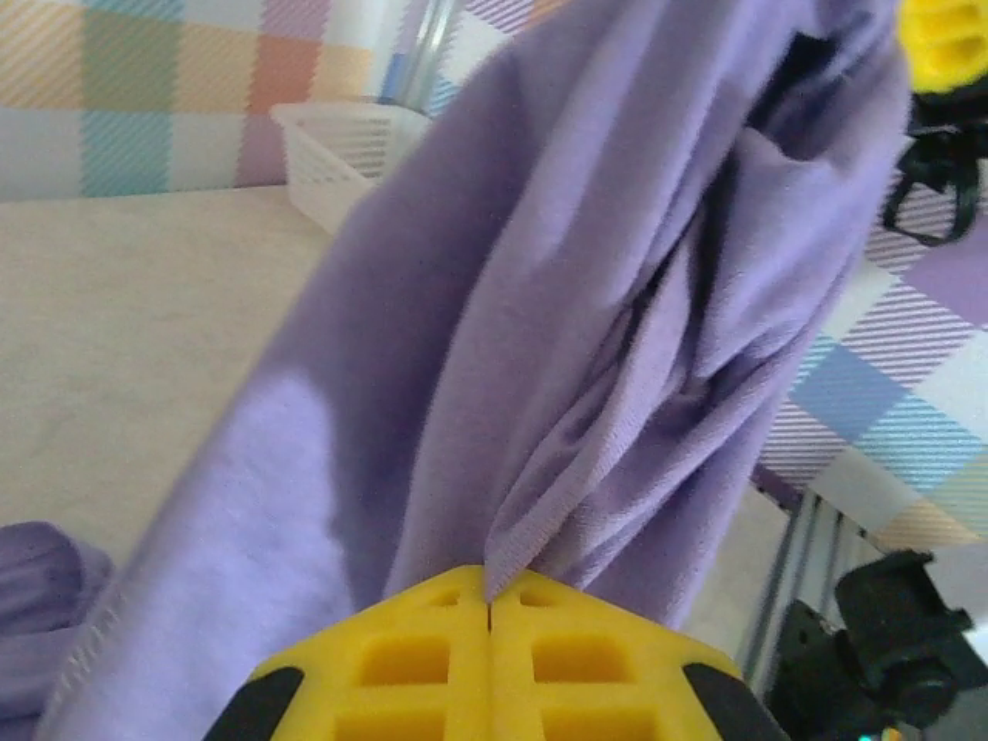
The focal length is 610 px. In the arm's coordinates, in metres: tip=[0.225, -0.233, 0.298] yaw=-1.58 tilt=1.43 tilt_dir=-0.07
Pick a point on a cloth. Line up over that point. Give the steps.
Cloth: pixel (618, 309)
Where the gripper would land: (490, 601)
Gap right in the image ~ 0.003 m
Gap up in the image ~ 0.023 m
Image right, in the arm's axes = (cos(yaw), sin(yaw)) = (cos(-1.58), sin(-1.58)) = (-0.009, -1.000)
Image up, in the arm's axes = (-sin(yaw), cos(yaw)) = (1.000, -0.009)
Move = gap right * image right + gap up * image up = 0.003 * (-0.009, -1.000) + 0.023 * (1.000, -0.009) = (0.023, -0.003) m
Goal = tip + move = (0.225, -0.233) + (0.023, -0.003) = (0.248, -0.236) m
Length of the move = sqrt(0.023**2 + (-0.003)**2) = 0.023 m
Lined up already (within 0.02 m)? 0.023 >= 0.02, so no
